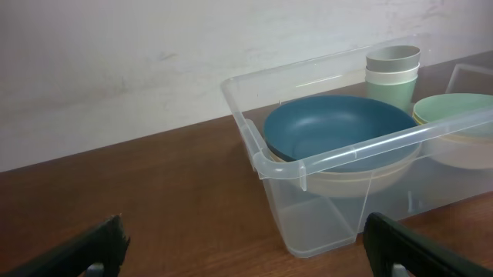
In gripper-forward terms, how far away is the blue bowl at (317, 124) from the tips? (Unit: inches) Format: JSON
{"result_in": 12.5}
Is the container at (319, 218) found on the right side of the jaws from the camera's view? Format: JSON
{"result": true}
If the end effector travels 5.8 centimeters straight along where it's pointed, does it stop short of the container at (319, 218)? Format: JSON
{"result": true}
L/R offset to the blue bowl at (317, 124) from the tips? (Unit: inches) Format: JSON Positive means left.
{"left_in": -4.7}
